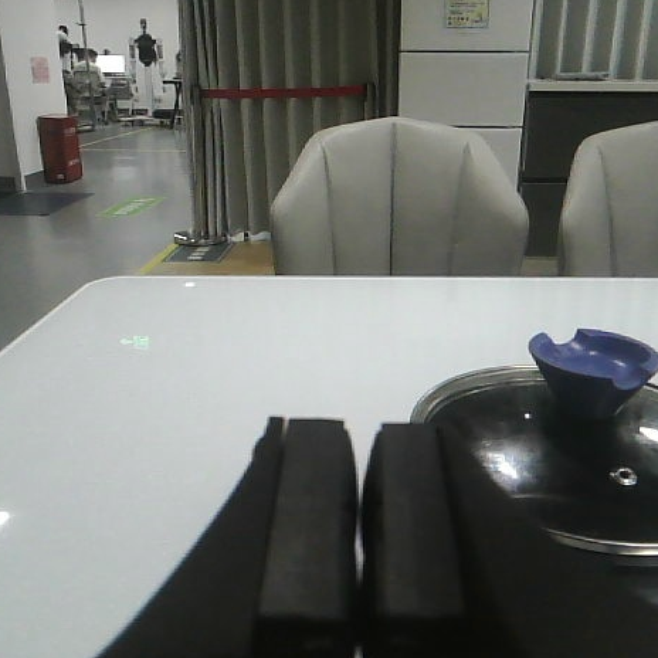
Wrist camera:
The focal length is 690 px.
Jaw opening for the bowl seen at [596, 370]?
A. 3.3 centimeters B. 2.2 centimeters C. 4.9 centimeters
C. 4.9 centimeters
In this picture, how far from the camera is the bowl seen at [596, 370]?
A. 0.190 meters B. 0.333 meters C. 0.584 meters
B. 0.333 meters
